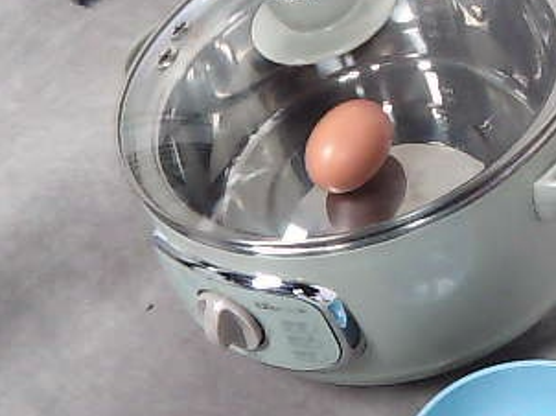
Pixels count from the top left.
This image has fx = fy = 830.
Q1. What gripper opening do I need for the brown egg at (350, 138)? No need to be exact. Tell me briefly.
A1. I'd put it at 0.05 m.

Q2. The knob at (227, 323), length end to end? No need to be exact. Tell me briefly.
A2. Approximately 0.04 m.

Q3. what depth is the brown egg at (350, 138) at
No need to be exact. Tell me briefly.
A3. About 0.45 m from the camera.

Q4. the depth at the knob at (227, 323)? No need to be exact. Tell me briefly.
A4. 0.40 m or so.

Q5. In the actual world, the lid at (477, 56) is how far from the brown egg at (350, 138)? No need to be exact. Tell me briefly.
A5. About 0.09 m apart.

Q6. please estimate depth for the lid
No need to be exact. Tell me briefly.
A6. Depth: 0.46 m.

